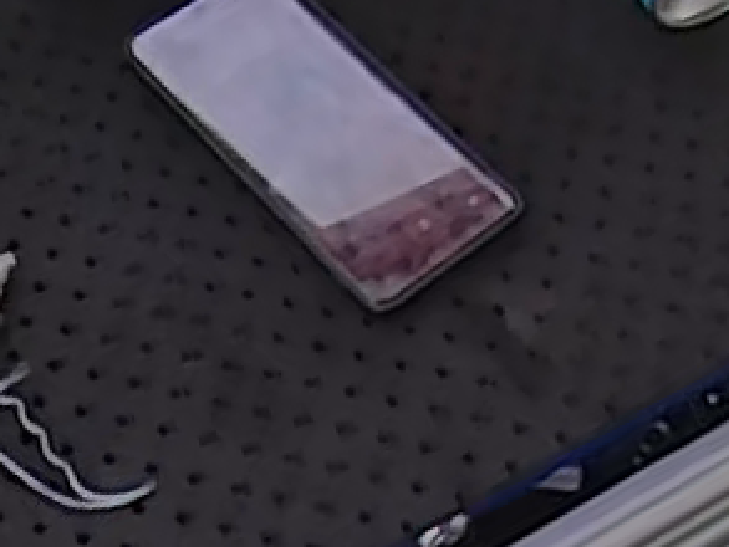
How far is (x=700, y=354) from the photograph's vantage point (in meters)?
0.583

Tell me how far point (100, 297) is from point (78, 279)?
0.012 metres

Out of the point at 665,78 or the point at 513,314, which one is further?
the point at 665,78

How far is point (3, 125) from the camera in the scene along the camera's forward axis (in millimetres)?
633

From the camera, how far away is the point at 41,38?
0.665 metres

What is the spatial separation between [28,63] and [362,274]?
0.610ft

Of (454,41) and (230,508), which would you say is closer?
(230,508)

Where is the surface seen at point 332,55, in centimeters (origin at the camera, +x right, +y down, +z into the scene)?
(-1.4, -9.1, 63.6)

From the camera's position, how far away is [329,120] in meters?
0.614

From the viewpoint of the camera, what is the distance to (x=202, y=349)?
57.7 cm

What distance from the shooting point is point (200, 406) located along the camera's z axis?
1.854 ft

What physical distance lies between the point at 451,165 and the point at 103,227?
14.1 centimetres

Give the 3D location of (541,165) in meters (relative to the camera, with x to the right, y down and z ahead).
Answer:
(0.072, -0.044, 0.626)

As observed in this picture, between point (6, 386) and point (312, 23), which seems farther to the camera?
point (312, 23)

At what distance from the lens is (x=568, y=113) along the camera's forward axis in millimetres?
645

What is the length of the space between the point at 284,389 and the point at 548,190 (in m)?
0.138

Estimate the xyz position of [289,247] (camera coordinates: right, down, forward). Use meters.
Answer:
(-0.030, -0.010, 0.598)

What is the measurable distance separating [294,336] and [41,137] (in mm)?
145

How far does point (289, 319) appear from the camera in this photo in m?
0.584

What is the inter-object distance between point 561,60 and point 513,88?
0.085 ft

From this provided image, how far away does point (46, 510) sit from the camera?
0.536 metres
